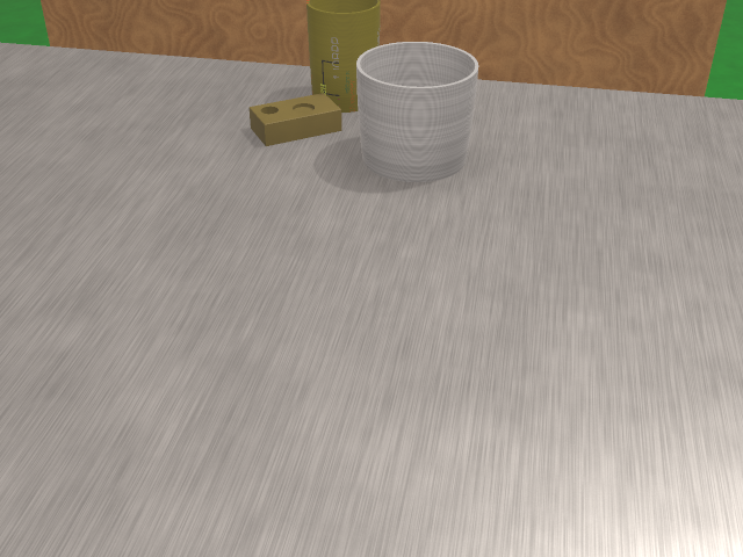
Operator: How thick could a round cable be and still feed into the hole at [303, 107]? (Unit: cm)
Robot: 2.1 cm.
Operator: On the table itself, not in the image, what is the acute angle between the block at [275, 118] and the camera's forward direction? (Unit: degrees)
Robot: 64 degrees.
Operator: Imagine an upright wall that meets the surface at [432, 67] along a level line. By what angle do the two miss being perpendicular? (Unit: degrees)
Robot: 88 degrees.
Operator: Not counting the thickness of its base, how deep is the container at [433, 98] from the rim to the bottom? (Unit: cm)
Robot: 8.5 cm.
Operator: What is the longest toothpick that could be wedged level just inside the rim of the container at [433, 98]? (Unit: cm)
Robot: 9.6 cm.
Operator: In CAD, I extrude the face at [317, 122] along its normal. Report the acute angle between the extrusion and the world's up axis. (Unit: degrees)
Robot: 90 degrees.
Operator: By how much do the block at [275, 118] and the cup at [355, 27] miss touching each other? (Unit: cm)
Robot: 0.7 cm.
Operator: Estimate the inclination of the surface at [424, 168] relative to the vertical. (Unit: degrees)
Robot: 5 degrees.
